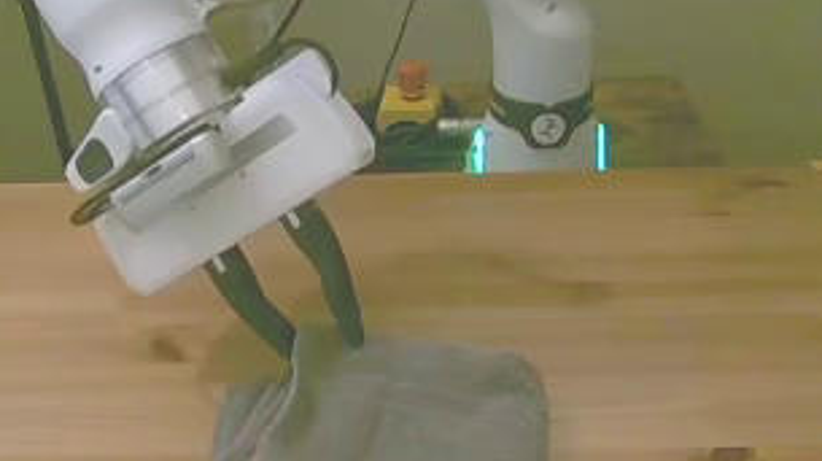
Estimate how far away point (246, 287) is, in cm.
71.4
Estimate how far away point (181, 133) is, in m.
0.667
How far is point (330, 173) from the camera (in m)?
0.659
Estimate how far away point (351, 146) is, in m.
0.650
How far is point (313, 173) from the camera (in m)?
0.661
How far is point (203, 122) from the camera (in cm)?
66.9
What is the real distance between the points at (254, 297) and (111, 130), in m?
0.144
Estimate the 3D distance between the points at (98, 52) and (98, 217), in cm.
11.4
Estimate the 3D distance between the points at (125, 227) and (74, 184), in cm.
4.4
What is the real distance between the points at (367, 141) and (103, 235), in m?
0.194
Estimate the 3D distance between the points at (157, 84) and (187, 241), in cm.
10.9
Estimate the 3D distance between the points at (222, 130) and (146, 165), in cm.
6.0
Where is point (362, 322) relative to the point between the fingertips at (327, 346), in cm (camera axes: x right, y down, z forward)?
2.4, -1.7, -1.3
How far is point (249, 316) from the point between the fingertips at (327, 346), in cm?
5.6
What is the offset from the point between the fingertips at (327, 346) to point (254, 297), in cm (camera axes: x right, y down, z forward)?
-4.9, -3.3, 0.0
